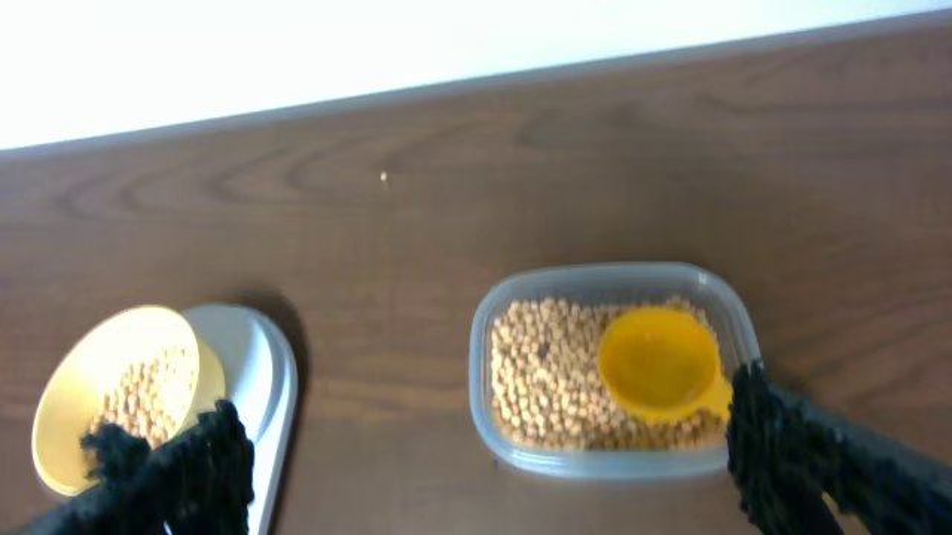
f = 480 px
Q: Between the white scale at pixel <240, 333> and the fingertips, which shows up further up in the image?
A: The white scale at pixel <240, 333>
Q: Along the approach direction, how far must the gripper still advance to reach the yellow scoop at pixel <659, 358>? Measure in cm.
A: Around 16.4 centimeters
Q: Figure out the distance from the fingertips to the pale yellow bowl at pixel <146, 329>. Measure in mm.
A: Around 347 millimeters
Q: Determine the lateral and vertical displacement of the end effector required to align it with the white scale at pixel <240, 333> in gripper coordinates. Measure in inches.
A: Left by 7.0 inches and down by 5.0 inches
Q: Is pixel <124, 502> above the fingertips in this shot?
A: No
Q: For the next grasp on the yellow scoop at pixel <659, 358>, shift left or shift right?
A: Right
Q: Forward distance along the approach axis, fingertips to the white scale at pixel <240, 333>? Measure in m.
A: Around 0.237 meters
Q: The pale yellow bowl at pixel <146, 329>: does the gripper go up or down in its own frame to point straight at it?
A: Down
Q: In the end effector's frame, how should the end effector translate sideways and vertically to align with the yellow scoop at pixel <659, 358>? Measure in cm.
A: Right by 11.0 centimeters and down by 9.7 centimeters
